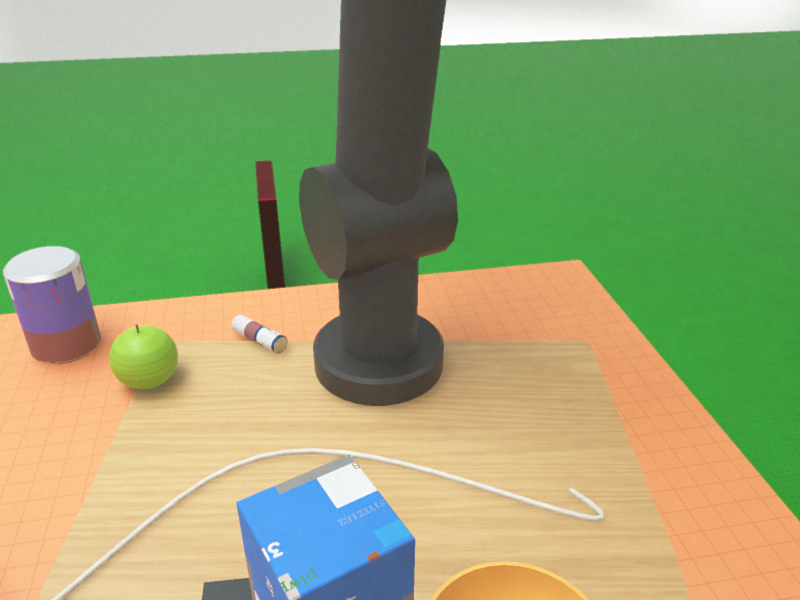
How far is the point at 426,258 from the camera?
2.382 metres

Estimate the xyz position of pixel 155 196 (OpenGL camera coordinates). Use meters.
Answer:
(-0.959, 0.406, -2.794)

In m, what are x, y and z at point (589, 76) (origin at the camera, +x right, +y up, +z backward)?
(1.146, 1.352, -4.308)

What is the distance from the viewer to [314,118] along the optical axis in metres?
3.611

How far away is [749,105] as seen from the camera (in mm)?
3833

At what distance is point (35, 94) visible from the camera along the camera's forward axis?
3.936 m

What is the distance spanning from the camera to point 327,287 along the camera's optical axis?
0.914m

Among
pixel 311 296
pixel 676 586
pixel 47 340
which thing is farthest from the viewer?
pixel 311 296

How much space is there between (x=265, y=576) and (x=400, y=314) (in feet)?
1.193

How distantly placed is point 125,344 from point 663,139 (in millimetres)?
3174

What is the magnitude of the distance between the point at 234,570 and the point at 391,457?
172 millimetres

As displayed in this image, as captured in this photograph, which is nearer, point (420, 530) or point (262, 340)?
point (420, 530)

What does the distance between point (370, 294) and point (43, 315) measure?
1.137ft

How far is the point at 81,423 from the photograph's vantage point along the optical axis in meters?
0.696

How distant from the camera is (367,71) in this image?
0.548 m

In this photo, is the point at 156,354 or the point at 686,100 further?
the point at 686,100

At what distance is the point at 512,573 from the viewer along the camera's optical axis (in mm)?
509
